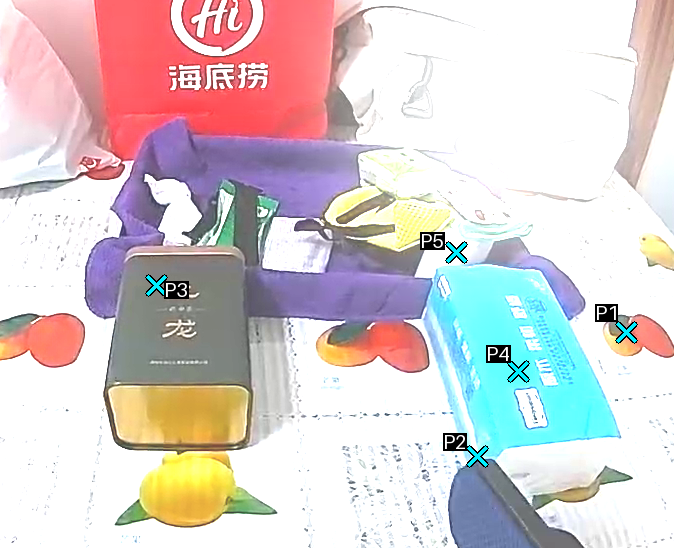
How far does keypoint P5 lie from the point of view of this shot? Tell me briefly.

Looks like 44.5 cm.

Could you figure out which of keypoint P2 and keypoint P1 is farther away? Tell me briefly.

It would be keypoint P1.

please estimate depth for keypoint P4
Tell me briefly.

Maybe 34.8 cm.

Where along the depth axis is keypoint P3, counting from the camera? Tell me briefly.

I'd say 35.4 cm.

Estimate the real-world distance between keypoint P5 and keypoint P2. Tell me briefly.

I get 15.9 cm.

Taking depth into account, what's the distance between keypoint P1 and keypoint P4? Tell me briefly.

Somewhere around 19.8 cm.

